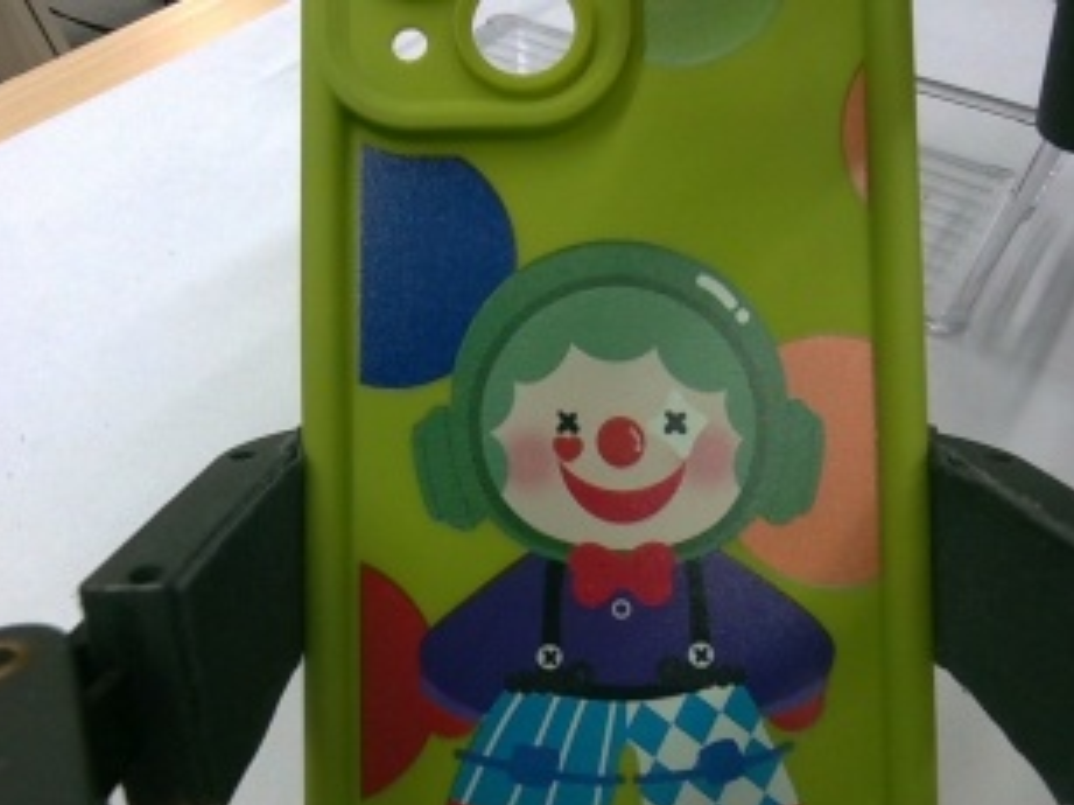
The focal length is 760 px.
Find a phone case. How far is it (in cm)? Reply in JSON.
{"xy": [620, 621], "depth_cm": 8.2}
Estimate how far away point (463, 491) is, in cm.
8.3
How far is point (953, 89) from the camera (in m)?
0.184
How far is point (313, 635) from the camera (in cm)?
8.3
